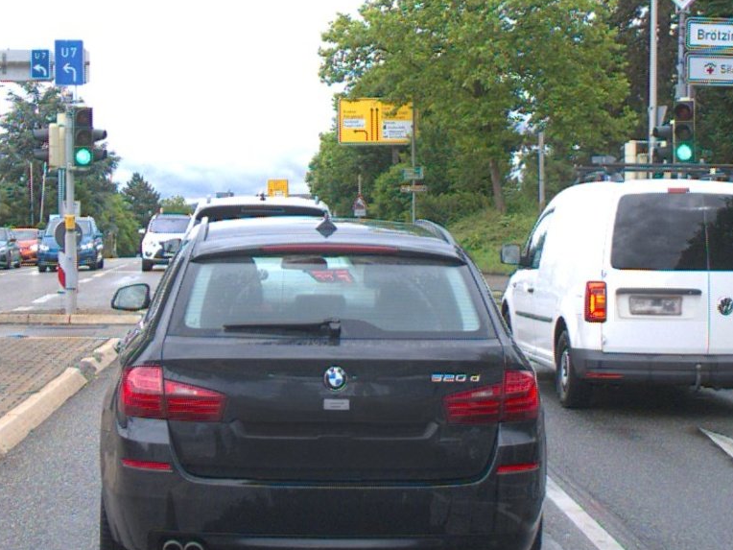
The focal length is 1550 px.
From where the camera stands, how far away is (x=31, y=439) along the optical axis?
1024 centimetres

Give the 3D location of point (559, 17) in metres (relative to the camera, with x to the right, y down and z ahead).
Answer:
(6.94, -8.79, 55.61)

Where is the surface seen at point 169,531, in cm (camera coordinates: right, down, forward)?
(-72, 89, 566)

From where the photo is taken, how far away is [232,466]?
5.60m

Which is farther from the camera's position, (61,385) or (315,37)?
(315,37)

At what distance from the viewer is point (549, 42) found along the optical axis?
53.0 m

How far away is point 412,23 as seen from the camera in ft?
178

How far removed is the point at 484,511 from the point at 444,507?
0.17 meters

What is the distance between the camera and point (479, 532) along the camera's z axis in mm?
5592

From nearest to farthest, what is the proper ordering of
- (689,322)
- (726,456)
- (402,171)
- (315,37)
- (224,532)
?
(224,532), (726,456), (689,322), (315,37), (402,171)

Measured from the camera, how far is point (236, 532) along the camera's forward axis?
219 inches

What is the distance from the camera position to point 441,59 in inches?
2228

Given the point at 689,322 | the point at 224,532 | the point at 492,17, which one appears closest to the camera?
the point at 224,532

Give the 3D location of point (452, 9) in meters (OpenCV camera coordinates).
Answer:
(3.11, -9.22, 56.15)

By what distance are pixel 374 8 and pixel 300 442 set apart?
50475mm

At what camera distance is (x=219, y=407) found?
18.6ft

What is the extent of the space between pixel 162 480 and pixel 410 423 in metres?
0.93

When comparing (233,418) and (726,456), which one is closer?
(233,418)

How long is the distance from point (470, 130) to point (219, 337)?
2009 inches

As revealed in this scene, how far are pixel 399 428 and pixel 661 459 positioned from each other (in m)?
4.75

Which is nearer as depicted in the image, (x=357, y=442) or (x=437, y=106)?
(x=357, y=442)

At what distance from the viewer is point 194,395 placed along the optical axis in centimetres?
565

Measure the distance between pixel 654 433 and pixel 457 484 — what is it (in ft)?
20.7
